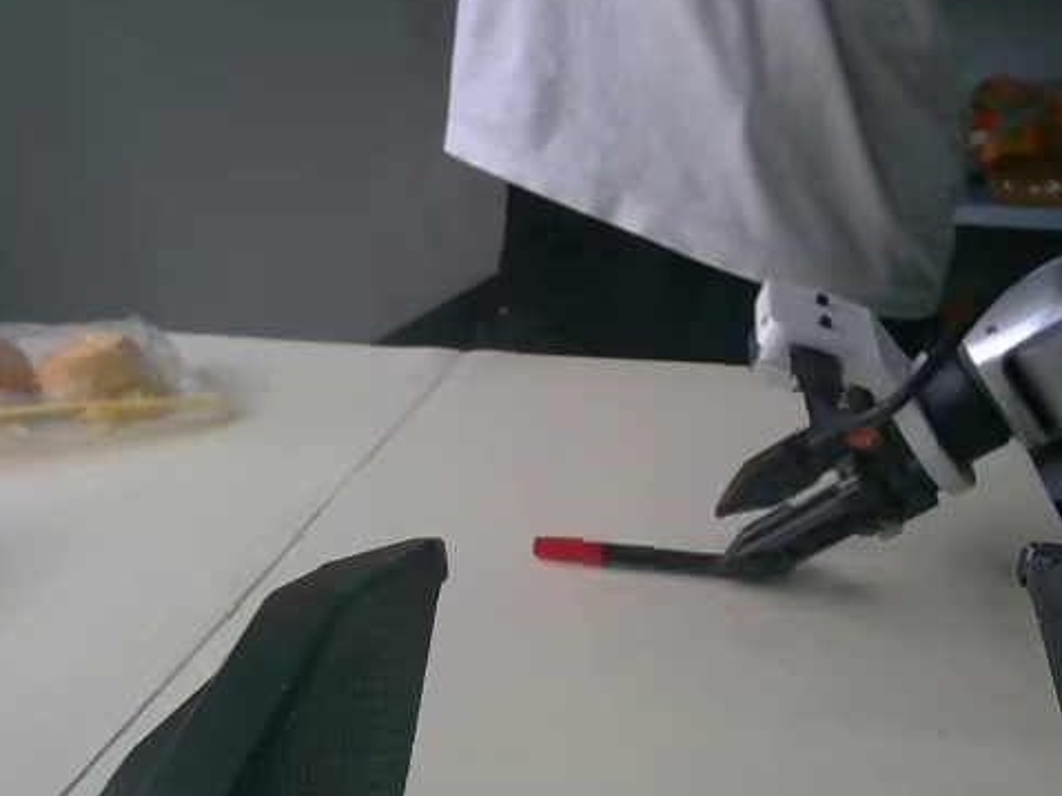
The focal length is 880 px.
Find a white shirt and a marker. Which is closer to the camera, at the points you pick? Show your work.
White shirt: pixel (699, 100), depth ≈ 69.9 cm
Marker: pixel (644, 557), depth ≈ 41.1 cm
Compare the depths: 41.1 < 69.9
Answer: marker
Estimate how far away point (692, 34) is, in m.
0.681
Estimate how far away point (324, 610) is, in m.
0.074
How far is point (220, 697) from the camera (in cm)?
6.5
